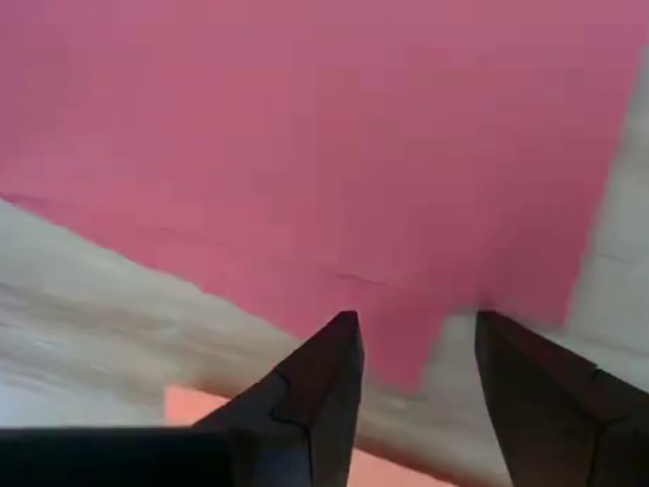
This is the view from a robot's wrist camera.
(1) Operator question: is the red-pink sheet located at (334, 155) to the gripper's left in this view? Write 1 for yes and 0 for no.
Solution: 1
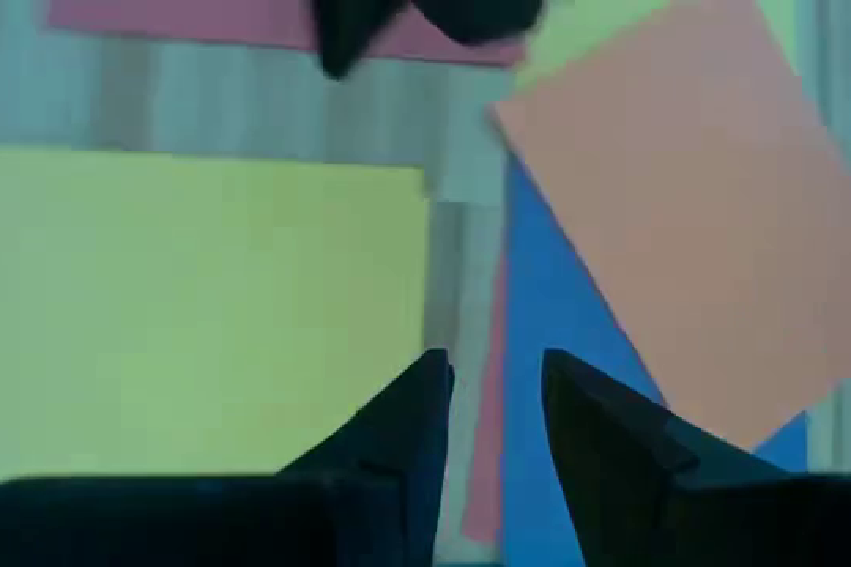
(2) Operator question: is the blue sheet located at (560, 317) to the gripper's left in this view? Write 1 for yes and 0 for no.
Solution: 0
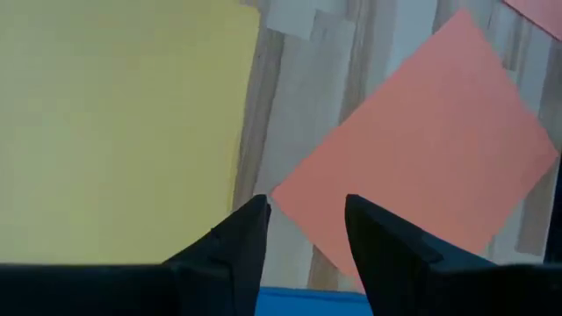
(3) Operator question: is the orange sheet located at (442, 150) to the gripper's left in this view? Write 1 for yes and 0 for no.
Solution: 0
